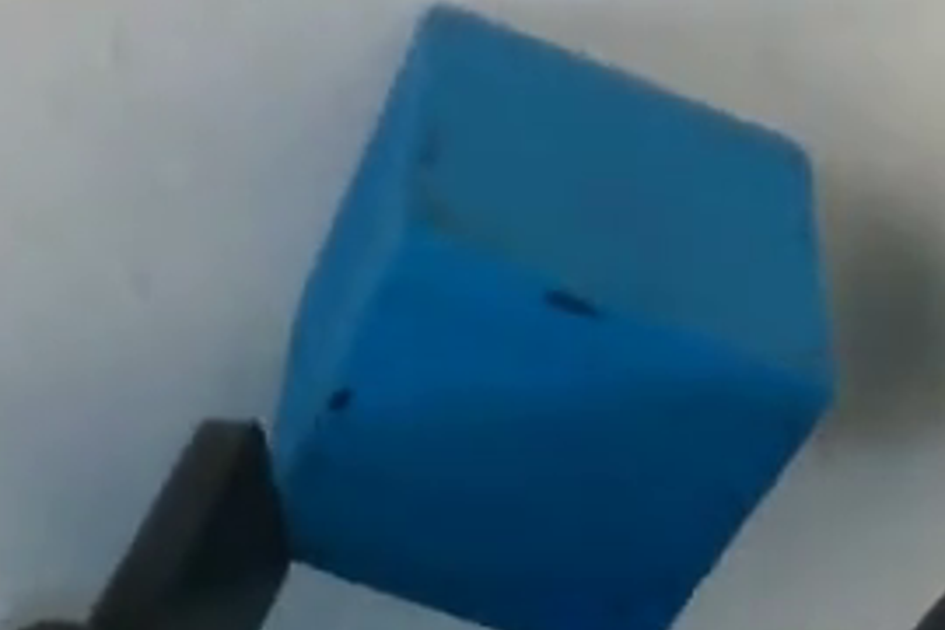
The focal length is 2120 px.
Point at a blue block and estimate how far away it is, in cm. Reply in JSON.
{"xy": [554, 330], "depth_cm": 22.1}
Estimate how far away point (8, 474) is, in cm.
31.0
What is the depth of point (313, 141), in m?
0.265
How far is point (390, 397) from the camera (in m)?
0.230
